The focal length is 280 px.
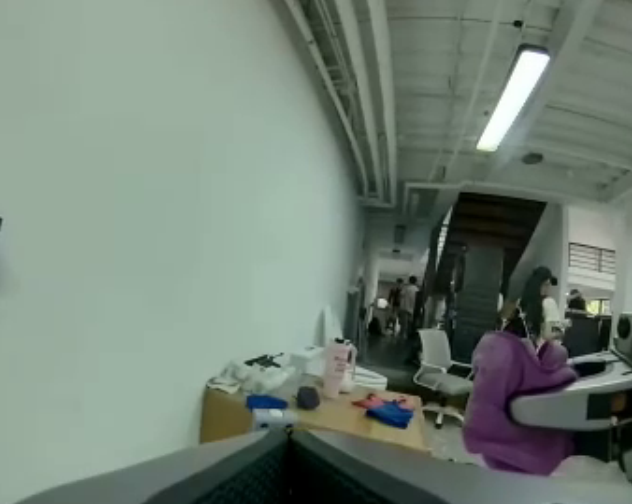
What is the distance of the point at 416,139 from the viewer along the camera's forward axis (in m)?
2.909

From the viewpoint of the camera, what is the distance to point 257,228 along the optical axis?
3.973 ft

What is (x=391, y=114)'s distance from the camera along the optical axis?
2088mm

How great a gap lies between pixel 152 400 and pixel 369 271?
3.822 meters

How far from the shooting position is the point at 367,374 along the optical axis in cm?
224.2

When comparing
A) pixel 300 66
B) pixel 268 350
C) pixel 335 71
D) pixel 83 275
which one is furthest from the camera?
pixel 335 71

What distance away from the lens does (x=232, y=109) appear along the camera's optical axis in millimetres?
965

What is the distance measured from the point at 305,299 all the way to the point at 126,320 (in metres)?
1.428

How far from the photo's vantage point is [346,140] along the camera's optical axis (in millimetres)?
2818

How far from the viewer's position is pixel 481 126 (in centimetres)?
245.5

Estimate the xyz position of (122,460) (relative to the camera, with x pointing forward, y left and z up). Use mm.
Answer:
(517, 510, -543)

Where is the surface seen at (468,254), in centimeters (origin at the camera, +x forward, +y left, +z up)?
(332.4, -188.2, 0.3)

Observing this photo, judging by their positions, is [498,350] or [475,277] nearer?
[498,350]

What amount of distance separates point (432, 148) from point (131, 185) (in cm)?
311.6

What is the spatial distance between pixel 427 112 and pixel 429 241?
226.3cm

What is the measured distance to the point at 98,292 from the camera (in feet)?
1.656

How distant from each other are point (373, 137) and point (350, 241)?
130.7cm

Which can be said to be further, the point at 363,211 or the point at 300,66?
the point at 363,211

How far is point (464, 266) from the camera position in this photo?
3.305m

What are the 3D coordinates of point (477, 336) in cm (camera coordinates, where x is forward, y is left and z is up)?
(298.6, -190.6, -93.7)

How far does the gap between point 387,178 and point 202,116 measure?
2698mm

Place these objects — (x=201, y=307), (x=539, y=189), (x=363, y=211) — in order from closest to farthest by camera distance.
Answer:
(x=201, y=307) < (x=539, y=189) < (x=363, y=211)

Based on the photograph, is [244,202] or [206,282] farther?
[244,202]
